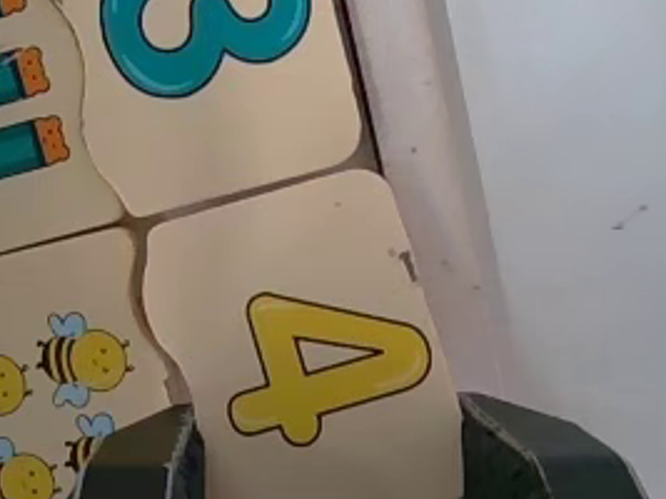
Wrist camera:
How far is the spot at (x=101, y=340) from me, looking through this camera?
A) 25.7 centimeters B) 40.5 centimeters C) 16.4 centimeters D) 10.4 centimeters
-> D) 10.4 centimeters
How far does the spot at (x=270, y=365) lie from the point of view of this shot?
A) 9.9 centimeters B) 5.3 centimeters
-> A) 9.9 centimeters
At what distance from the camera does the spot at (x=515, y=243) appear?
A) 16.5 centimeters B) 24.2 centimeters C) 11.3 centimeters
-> C) 11.3 centimeters
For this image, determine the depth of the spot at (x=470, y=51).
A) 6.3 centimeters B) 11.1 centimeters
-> B) 11.1 centimeters
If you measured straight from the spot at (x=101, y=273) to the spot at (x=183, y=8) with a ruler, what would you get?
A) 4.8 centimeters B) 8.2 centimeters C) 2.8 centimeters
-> C) 2.8 centimeters
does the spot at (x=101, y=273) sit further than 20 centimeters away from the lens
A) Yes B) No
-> B) No
